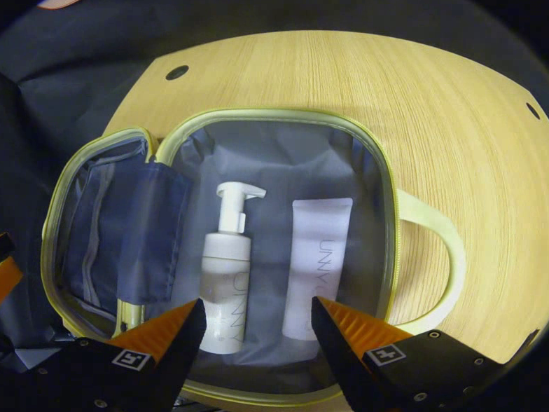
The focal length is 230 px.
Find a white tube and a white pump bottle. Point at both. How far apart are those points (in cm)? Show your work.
White tube: at (320, 215), depth ≈ 21.4 cm
White pump bottle: at (226, 244), depth ≈ 19.9 cm
Gap across the image ≈ 9.5 cm
Depth gap = 21.4 - 19.9 = 1.5 cm
Straight-line distance = sqrt(gap across the image^2 + depth gap^2) = sqrt(9.5^2 + 1.5^2) = 9.6 cm
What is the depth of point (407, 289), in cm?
19.0
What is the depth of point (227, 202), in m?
0.22
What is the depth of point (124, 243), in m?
0.20
